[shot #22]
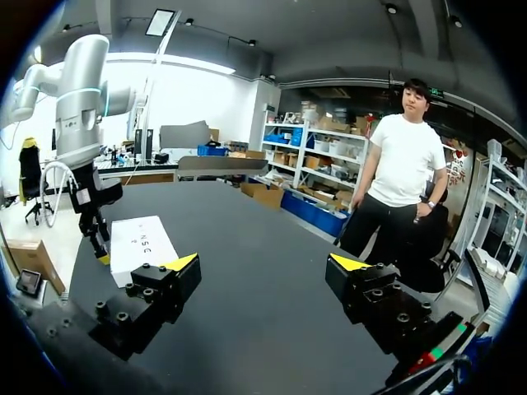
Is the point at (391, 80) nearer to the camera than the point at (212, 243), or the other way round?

The point at (212, 243)

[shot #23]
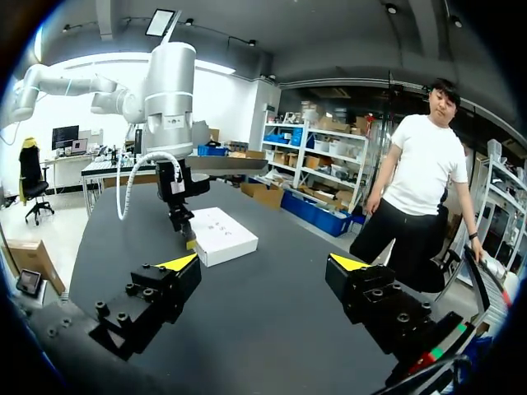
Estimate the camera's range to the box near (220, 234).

Roughly 0.41 meters

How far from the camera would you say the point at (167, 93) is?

Roughly 0.22 meters

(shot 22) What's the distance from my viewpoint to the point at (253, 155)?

Roughly 2.65 meters

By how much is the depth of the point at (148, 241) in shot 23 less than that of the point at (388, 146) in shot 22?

0.51 meters

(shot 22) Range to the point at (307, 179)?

Roughly 3.31 meters

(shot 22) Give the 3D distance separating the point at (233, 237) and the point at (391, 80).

Roughly 3.13 meters

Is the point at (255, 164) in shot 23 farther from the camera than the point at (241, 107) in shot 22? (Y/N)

N

